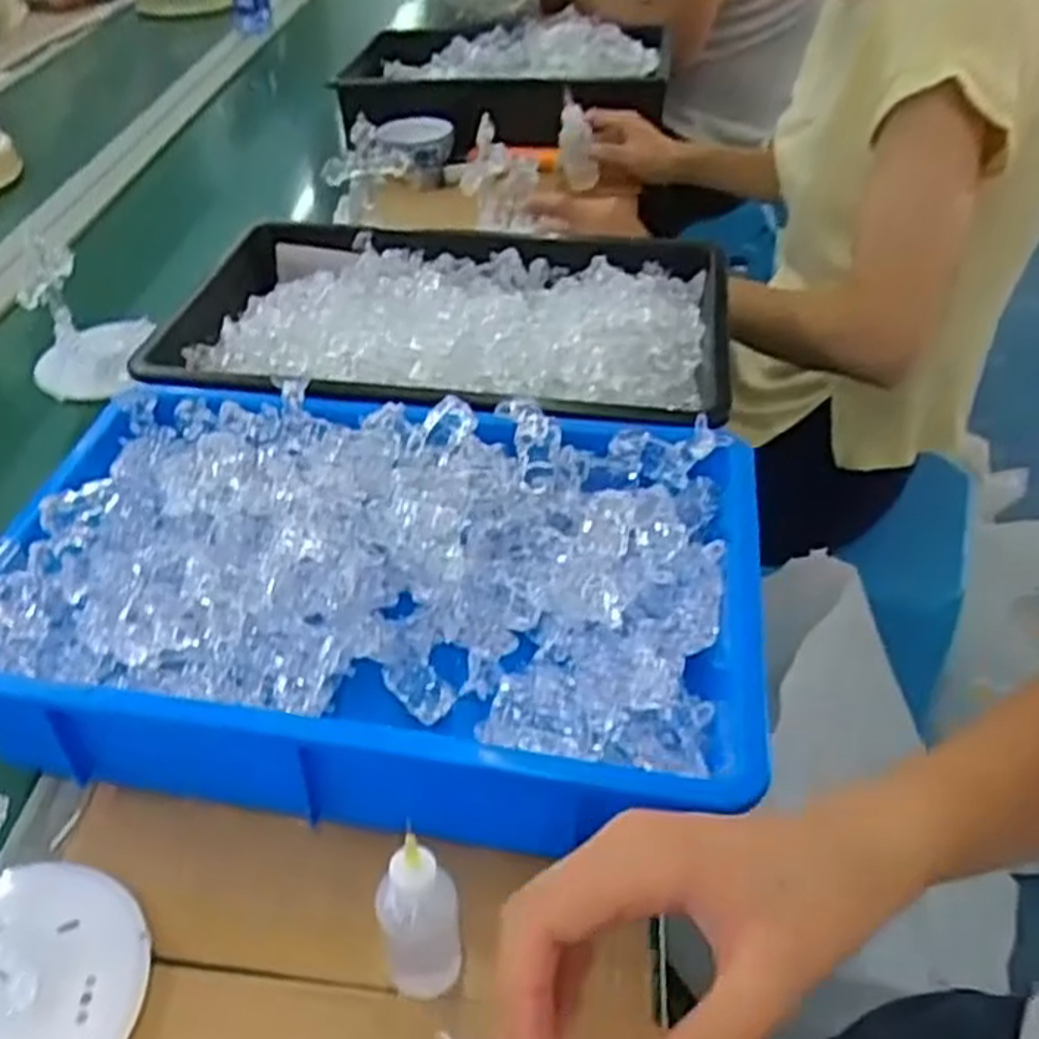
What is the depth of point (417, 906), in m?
0.391
